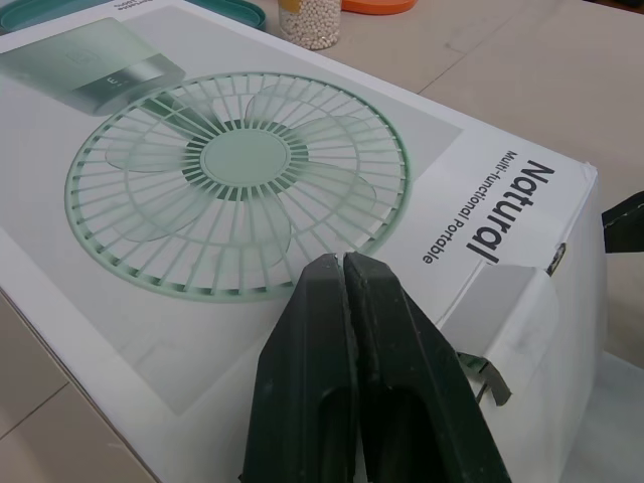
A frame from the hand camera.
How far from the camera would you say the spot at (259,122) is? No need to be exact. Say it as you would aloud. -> Fifteen centimetres.
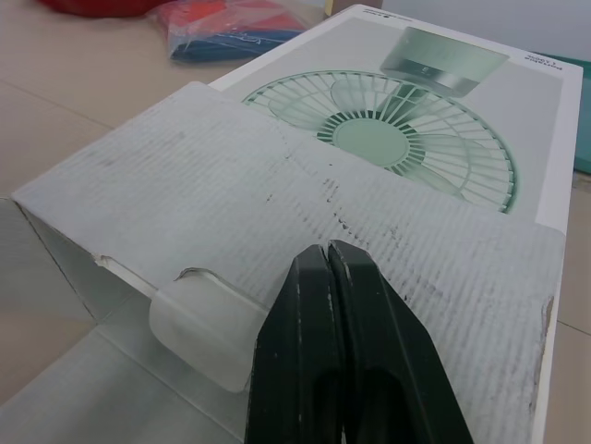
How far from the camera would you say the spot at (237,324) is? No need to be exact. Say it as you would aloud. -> Nine centimetres.
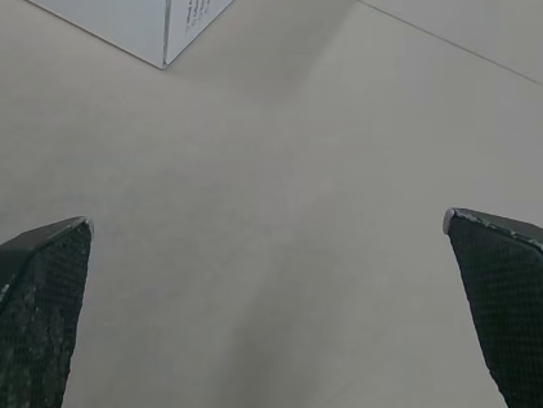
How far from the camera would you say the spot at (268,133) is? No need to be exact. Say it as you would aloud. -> Twenty-four centimetres.
